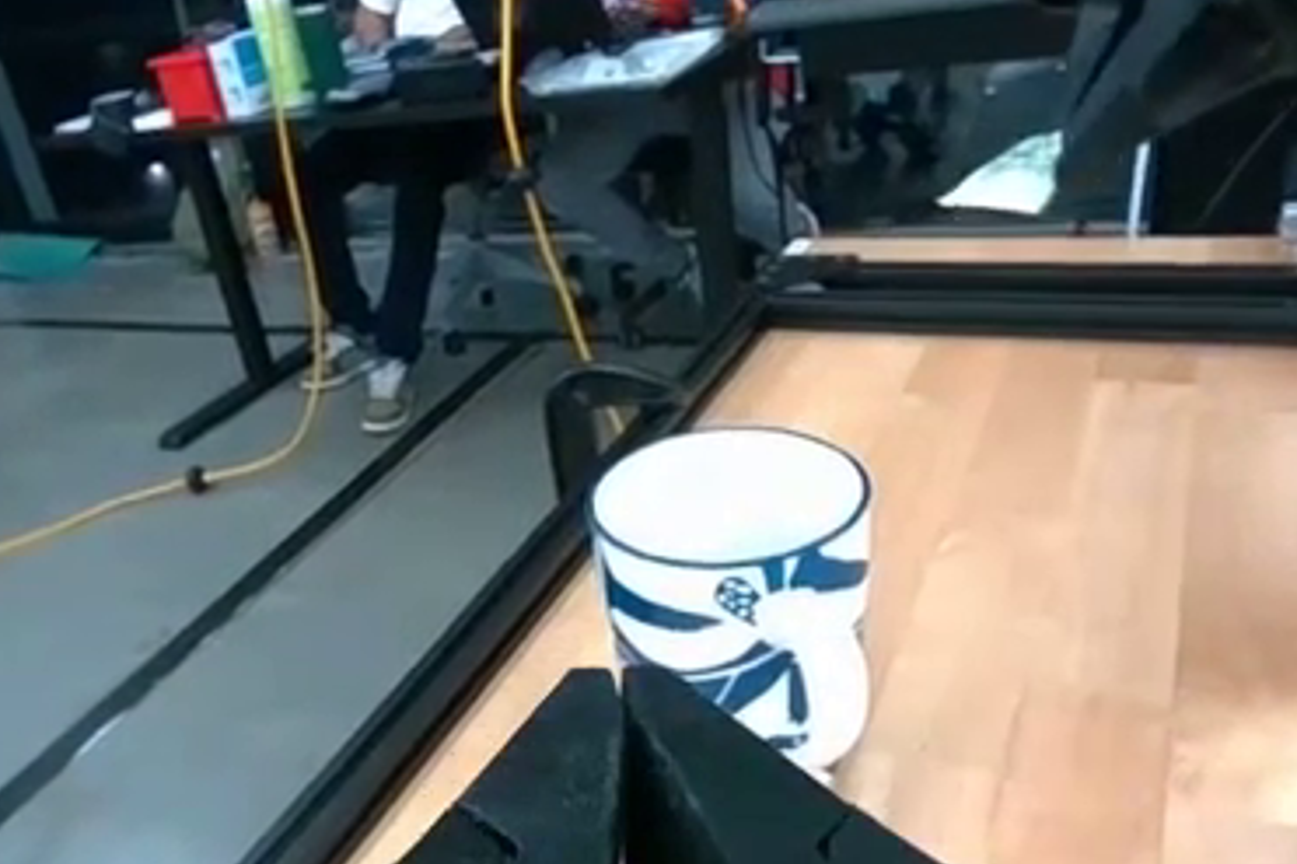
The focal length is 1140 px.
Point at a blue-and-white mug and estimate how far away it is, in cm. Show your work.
Location: (735, 501)
Edge pixels: (608, 596), (866, 601)
Span in pixels = √((866 − 608)² + (601 − 596)²) = 258 px
Actual span ≈ 7.6 cm
Distance = focal length × actual span ÷ span in pixels = 1140 × 7.6 ÷ 258 = 33.6 cm
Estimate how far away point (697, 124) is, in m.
2.17
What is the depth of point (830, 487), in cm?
34.3
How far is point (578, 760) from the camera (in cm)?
8.2
